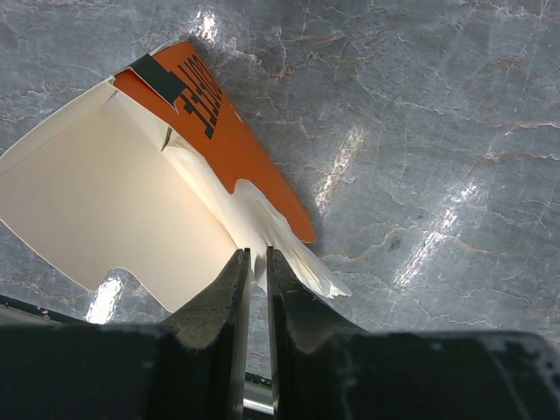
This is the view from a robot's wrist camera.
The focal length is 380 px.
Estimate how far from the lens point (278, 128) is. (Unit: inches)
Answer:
9.0 in
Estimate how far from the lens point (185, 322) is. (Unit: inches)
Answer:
3.1 in
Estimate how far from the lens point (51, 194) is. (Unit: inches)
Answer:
5.0 in
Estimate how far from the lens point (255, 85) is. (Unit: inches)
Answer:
8.6 in
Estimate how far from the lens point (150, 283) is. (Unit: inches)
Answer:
6.2 in
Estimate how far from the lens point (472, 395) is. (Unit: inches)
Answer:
1.2 in
